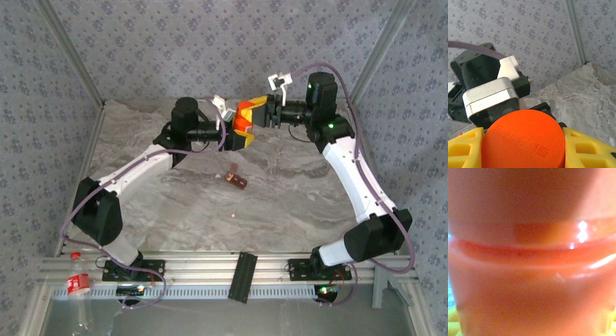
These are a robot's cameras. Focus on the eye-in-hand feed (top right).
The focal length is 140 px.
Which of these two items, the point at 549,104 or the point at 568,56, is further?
the point at 568,56

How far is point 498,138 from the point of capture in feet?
0.243

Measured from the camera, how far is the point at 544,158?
0.059m

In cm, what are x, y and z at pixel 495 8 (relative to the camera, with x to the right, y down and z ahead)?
(-16.9, -35.0, 63.2)

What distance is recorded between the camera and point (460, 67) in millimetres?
188

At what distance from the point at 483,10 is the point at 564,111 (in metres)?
0.588

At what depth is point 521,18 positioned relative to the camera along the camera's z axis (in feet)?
2.262

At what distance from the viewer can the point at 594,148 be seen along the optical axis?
70 mm

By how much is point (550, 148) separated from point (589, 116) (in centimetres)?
54.7

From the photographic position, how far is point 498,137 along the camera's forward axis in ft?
0.244

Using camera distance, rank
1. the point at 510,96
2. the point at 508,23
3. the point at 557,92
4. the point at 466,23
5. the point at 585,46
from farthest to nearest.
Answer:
the point at 585,46 > the point at 557,92 > the point at 508,23 > the point at 466,23 > the point at 510,96

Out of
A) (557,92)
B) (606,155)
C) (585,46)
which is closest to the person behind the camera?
(606,155)

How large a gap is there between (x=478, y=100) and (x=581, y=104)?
0.590 metres

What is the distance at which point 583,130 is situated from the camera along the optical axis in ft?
1.730

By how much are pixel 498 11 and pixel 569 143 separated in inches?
27.62

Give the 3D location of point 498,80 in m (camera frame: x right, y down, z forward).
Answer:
(-0.028, -0.003, 0.113)

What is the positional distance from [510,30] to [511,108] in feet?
2.135

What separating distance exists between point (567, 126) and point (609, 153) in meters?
0.531

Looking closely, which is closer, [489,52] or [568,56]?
[489,52]

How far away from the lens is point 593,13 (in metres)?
0.645

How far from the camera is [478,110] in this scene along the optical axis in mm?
100

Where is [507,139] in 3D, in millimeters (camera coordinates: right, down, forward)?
(-13, 30, 74)

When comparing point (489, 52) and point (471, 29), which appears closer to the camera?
point (489, 52)
